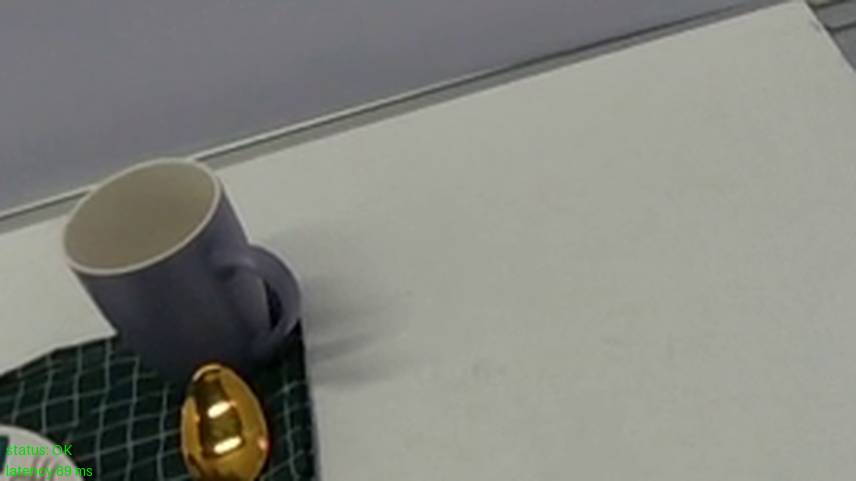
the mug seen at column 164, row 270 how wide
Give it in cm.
7.6 centimetres
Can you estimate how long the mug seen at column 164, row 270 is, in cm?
11.5 centimetres
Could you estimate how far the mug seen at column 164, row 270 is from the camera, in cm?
52.6 centimetres
